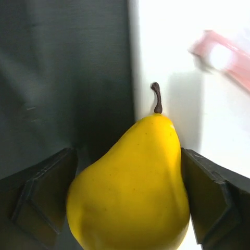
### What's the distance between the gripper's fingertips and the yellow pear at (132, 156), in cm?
2.9 cm

